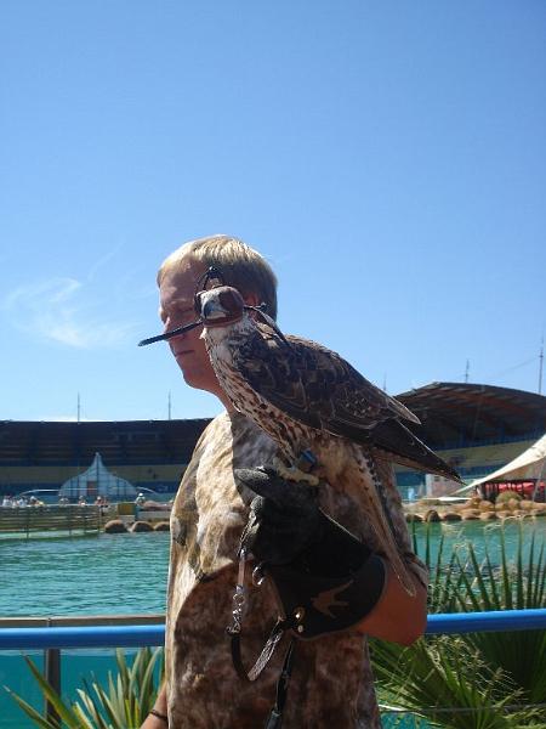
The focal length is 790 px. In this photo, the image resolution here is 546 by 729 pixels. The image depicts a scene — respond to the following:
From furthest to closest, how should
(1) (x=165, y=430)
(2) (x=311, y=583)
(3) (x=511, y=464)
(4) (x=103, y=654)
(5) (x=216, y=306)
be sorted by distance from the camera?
(1) (x=165, y=430), (3) (x=511, y=464), (4) (x=103, y=654), (5) (x=216, y=306), (2) (x=311, y=583)

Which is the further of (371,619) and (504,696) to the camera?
(504,696)

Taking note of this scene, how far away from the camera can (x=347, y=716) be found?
1.29m

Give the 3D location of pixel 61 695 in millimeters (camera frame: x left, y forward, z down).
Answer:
(671, 2486, 1047)

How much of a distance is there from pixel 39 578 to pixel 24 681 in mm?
18178

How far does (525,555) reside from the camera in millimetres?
11797

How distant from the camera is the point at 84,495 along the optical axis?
1950 inches

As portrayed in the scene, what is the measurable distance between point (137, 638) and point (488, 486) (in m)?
43.2

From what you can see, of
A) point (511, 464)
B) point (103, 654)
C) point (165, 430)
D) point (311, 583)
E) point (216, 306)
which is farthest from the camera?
point (165, 430)

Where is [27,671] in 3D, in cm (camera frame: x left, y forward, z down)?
(79, 251, 98)

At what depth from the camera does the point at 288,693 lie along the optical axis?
1.30 metres

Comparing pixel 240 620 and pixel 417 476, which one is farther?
pixel 417 476

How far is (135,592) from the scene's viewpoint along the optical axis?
638 inches

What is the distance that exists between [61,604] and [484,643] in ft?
43.7

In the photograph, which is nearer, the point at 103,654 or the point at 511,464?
the point at 103,654

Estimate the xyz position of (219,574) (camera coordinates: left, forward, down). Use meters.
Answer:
(0.09, 1.38, 0.37)

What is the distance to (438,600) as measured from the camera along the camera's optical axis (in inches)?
120

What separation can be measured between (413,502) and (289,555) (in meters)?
38.3

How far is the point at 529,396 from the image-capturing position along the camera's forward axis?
45.6 meters

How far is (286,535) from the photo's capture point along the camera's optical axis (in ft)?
4.00

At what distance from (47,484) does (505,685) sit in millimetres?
56525

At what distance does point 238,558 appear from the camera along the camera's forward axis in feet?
4.43

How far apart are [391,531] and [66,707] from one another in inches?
59.0
